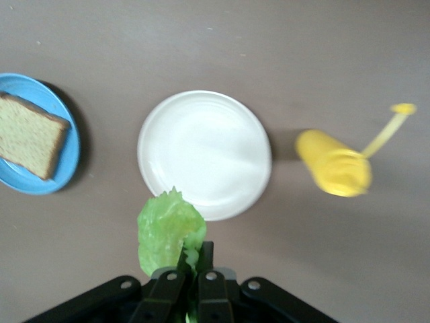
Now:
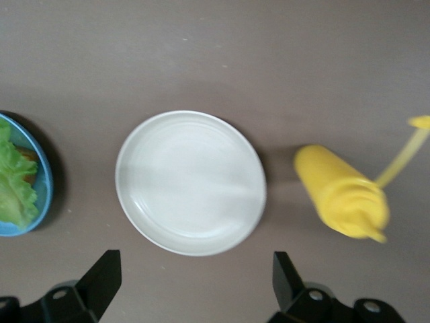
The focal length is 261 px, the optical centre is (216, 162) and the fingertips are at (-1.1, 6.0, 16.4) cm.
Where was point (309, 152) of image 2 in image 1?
[309, 133]
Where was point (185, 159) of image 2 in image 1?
[201, 134]
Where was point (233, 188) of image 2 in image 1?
[242, 162]
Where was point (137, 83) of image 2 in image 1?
[164, 64]
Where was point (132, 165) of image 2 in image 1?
[153, 136]
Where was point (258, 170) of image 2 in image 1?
[265, 146]
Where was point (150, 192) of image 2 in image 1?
[167, 162]
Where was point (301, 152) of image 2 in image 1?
[302, 134]
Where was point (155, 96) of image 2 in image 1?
[179, 77]
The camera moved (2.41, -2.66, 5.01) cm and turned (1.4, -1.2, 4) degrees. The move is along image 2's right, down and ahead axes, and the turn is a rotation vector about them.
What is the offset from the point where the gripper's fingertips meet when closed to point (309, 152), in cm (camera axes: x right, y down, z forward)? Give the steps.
In image 1: (309, 133)
Lens distortion: small
Corrected for the turn = (309, 133) rotated by (-1.4, 1.2, -4) degrees = (313, 133)
Disparity in y = 133 - 152 = -19 px
Pixels from centre = 133 - 162 = -29 px
Depth = (focal length * move down - pixels from centre * move ahead) / disparity = (261 * (-2.66) - (-29) * 5.01) / (-19) = (-694.26 - (-145.29)) / (-19) = -548.97 / (-19) = 28.9 cm
Right of the camera = (x - centre x) * depth / focal length = (309 - 216) * 28.9 / 261 = 10.3 cm
Down from the camera = (y - centre y) * depth / focal length = (152 - 162) * 28.9 / 261 = -1.1 cm
From the fingertips = (right, down, depth) - fingertips = (10.3, -1.1, 28.9) - (-1.1, 6.0, 16.4) = (11.4, -7.1, 12.5) cm
Would the fingertips close on that exact spot? no
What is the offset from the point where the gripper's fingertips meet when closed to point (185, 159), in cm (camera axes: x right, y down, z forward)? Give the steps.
In image 1: (201, 134)
Lens distortion: small
Corrected for the turn = (201, 134) rotated by (-1.4, 1.2, -4) degrees = (205, 141)
Disparity in x = 205 - 185 = 20 px
Pixels from centre = 205 - 216 = -11 px
Depth = (focal length * move right - pixels from centre * move ahead) / disparity = (261 * 2.41 - (-11) * 5.01) / 20 = (629.01 - (-55.11)) / 20 = 684.12 / 20 = 34.2 cm
Right of the camera = (x - centre x) * depth / focal length = (185 - 216) * 34.2 / 261 = -4.1 cm
Down from the camera = (y - centre y) * depth / focal length = (159 - 162) * 34.2 / 261 = -0.4 cm
From the fingertips = (right, down, depth) - fingertips = (-4.1, -0.4, 34.2) - (-1.1, 6.0, 16.4) = (-3.0, -6.4, 17.8) cm
Would the fingertips close on that exact spot? no
